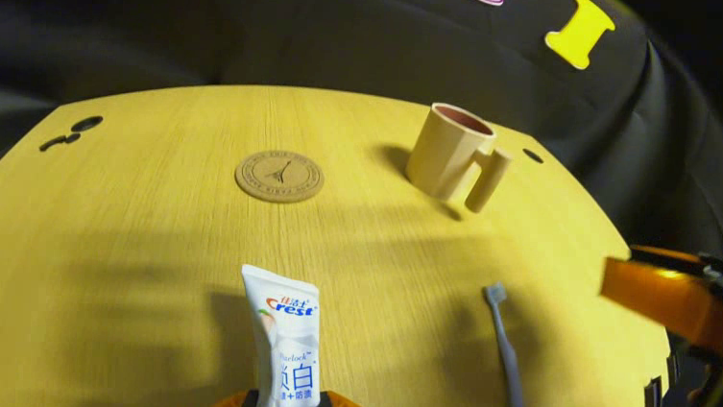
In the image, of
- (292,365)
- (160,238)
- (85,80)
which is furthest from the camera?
(85,80)

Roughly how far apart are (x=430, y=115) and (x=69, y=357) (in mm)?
405

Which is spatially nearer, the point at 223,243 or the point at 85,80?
the point at 223,243

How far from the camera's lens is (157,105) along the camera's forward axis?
388mm

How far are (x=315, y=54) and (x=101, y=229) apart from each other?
1.473 ft

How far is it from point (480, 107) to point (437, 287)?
54.3cm

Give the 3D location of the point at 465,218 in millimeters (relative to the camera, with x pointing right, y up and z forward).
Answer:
(118, -14, 335)

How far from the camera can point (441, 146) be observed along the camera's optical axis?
0.322m

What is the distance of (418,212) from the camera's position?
317 mm

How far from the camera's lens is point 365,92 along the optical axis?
0.569m

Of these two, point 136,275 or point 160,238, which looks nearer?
point 136,275

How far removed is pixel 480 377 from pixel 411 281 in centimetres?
10.5

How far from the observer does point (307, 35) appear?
43.9cm

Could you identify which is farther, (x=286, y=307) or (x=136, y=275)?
(x=136, y=275)

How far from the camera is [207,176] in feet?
0.903

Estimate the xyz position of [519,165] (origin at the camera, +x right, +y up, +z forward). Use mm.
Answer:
(303, 96, 532)

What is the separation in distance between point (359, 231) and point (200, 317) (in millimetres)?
155

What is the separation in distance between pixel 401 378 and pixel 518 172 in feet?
1.521

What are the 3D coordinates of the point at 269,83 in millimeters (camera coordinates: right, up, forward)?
(-151, 255, 510)

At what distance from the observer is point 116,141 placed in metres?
0.292

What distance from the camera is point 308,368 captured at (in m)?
0.114

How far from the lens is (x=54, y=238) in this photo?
0.162 m

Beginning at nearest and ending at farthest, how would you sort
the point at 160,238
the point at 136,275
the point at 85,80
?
the point at 136,275, the point at 160,238, the point at 85,80
